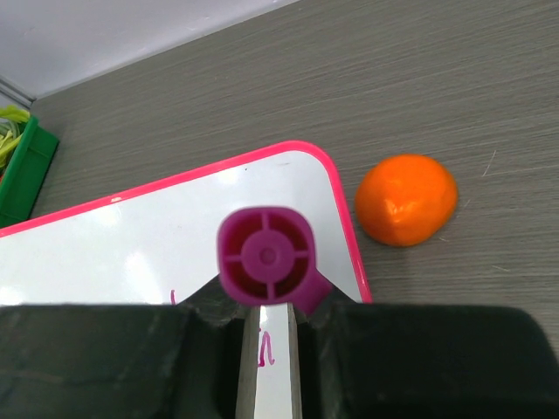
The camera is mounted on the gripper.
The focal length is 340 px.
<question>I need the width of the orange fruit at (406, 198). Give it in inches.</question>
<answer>3.2 inches</answer>
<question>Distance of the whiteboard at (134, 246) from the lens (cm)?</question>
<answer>21.9 centimetres</answer>
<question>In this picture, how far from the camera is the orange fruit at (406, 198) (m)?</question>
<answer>0.267 metres</answer>
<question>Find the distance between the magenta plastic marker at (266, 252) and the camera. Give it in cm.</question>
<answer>6.4 centimetres</answer>
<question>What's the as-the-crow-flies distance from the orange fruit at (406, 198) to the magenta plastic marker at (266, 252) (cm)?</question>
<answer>22.7 centimetres</answer>
